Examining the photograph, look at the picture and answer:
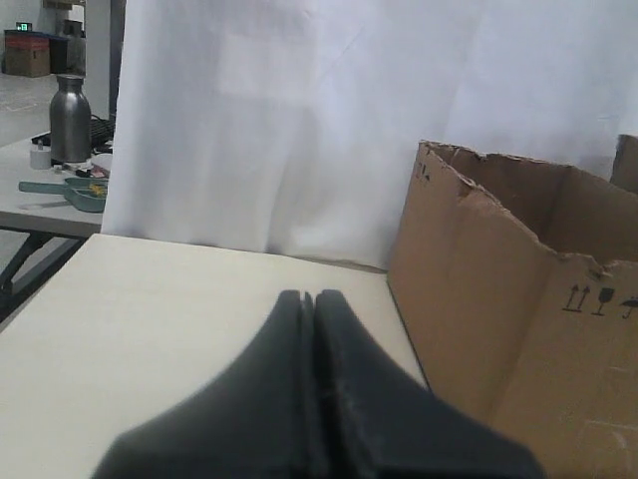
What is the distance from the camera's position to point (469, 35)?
58.2 cm

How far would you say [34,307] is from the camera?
47.9 cm

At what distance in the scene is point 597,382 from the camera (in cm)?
30.7

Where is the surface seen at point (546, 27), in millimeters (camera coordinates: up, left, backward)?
(225, -272, -587)

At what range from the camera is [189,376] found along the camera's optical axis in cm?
42.5

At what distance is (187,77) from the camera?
56.5 centimetres

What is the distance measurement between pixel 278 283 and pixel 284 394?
53.2cm

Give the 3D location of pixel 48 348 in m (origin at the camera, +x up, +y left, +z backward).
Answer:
(-0.113, 0.232, -0.429)

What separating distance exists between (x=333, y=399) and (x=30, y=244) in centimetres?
70.2

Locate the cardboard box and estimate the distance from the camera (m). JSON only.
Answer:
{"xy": [499, 319], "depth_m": 0.338}

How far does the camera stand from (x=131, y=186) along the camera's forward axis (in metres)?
0.604

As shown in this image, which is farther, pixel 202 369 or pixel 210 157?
pixel 210 157

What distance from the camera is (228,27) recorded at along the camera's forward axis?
54.9cm

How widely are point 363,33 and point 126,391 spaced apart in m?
0.442

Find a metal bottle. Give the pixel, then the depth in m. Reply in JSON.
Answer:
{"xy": [70, 119], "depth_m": 0.811}

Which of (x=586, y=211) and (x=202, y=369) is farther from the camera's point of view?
(x=586, y=211)

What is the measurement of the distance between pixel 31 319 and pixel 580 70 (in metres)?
0.669

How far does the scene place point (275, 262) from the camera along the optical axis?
0.648m

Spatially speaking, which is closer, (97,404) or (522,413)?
(522,413)

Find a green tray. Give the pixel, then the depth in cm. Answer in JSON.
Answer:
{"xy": [74, 192], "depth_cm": 64.2}
